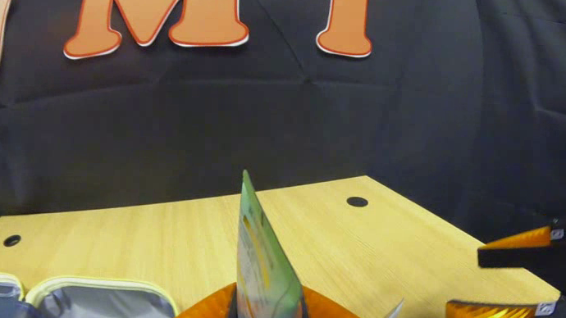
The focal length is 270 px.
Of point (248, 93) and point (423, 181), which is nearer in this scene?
point (248, 93)

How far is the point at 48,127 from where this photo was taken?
418 mm

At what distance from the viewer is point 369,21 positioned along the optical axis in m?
0.562

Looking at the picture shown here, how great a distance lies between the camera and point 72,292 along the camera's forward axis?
0.231 meters

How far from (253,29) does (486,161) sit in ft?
2.716

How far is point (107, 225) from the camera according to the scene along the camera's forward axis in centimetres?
49.5

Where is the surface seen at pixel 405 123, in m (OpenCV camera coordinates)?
(0.374, -0.127, 0.735)

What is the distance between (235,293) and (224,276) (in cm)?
29.7

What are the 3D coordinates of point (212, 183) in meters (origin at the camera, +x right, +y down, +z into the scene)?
(-0.176, 0.067, 0.631)

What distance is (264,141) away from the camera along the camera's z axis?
2.057 ft

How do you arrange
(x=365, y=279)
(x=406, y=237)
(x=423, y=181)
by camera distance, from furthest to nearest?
(x=423, y=181) → (x=406, y=237) → (x=365, y=279)

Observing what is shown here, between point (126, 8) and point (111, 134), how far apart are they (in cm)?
31.3

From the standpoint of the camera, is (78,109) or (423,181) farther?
(423,181)

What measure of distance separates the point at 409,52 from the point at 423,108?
7.97 inches

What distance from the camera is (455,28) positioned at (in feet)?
2.008

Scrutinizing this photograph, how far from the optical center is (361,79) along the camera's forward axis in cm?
63.1

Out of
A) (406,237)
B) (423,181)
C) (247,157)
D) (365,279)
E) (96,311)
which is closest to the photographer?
(96,311)

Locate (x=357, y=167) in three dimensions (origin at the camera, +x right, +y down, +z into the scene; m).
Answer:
(0.222, 0.027, 0.761)

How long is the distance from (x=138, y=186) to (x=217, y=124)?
26.2 cm

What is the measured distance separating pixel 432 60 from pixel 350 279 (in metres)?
0.725

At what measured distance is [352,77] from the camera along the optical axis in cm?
62.2

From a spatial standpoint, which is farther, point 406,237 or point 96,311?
point 406,237

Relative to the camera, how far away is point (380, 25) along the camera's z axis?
576 mm
